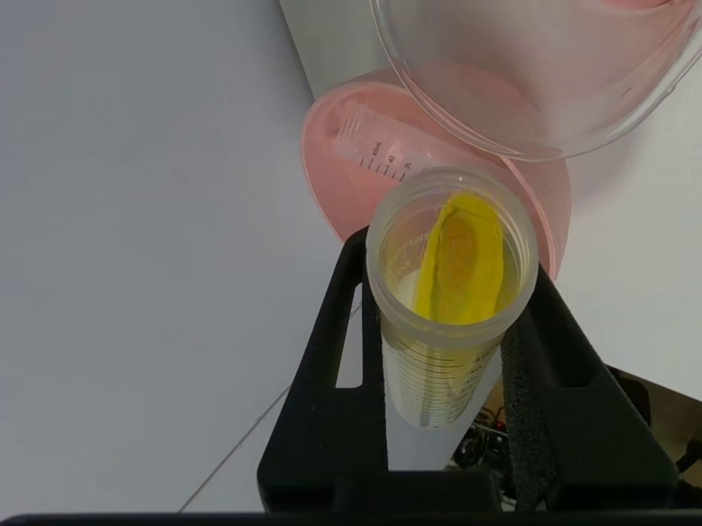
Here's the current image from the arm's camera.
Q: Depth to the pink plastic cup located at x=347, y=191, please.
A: 0.291 metres
